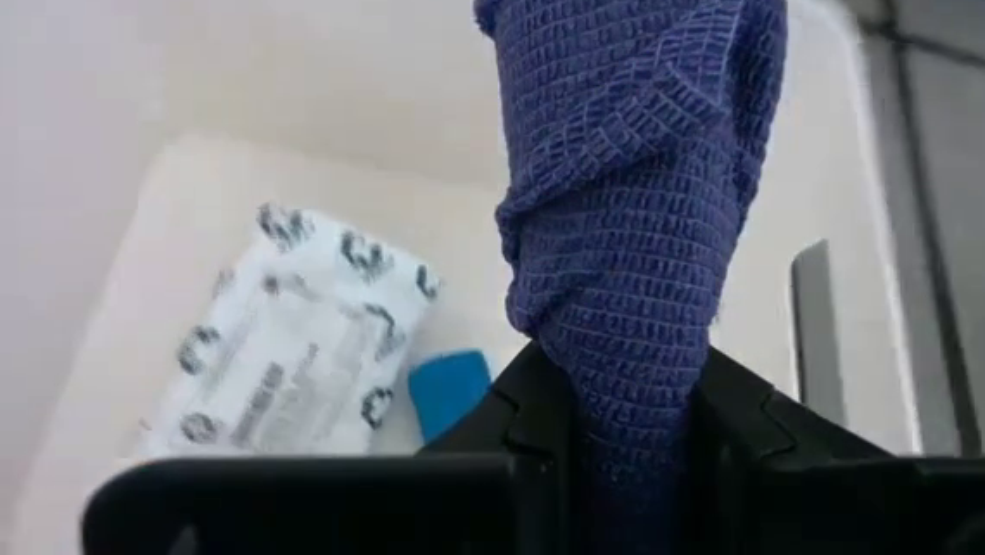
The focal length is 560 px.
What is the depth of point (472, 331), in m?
0.363
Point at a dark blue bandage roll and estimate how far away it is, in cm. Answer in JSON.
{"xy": [635, 21], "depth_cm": 7.8}
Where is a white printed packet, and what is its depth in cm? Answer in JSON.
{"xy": [294, 353], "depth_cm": 33.0}
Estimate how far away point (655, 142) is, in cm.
7.4
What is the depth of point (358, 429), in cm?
32.3
